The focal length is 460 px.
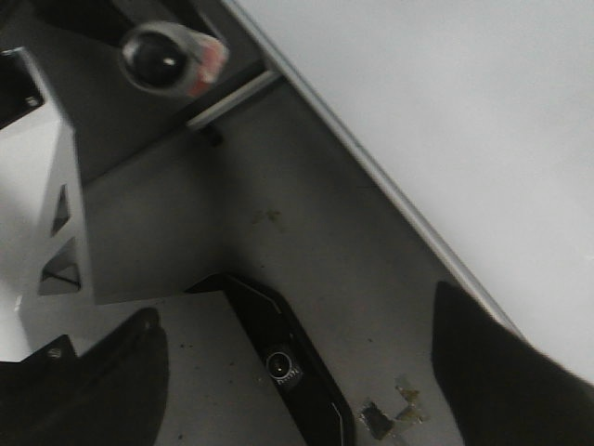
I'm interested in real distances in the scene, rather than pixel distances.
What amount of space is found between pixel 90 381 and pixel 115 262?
4.079ft

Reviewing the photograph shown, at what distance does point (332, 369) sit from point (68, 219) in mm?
700

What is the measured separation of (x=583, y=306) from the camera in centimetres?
33.0

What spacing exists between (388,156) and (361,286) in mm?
675

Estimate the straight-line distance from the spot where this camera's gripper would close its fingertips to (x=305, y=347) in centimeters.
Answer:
86.1

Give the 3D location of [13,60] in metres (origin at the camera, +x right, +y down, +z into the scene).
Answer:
(-0.279, -0.150, 0.459)

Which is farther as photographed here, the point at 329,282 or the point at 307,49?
the point at 329,282

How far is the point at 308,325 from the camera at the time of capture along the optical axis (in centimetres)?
106.7

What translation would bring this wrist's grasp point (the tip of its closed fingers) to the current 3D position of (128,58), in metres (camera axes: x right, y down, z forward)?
(-0.052, -0.078, 0.020)

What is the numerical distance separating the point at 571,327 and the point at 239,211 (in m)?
0.957

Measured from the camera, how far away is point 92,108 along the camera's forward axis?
1063 millimetres

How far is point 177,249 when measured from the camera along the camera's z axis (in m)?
1.220

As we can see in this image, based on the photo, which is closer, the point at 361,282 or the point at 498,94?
the point at 498,94

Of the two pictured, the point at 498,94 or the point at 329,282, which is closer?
the point at 498,94

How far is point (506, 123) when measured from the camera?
343mm

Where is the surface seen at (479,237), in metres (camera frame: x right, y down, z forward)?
(0.156, 0.021, 0.387)

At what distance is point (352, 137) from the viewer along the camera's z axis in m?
0.482

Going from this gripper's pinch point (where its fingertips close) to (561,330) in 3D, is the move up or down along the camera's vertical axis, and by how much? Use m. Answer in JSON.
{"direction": "down", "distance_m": 0.057}

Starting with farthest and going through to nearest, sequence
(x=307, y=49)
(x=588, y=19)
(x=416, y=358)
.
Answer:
(x=416, y=358) → (x=307, y=49) → (x=588, y=19)

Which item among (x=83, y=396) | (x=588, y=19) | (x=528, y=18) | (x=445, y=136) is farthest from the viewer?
(x=445, y=136)

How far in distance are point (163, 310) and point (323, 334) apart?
45.3cm

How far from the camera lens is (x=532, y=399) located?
71 millimetres

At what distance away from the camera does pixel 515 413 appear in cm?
7.7

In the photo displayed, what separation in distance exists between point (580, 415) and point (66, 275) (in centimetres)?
57.4

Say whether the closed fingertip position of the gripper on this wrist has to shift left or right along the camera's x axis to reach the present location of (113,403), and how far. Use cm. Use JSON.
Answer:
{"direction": "left", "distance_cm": 3.6}

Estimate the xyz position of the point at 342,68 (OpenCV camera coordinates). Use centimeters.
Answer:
(4.8, -14.5, 46.3)

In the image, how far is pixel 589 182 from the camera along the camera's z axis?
307 millimetres
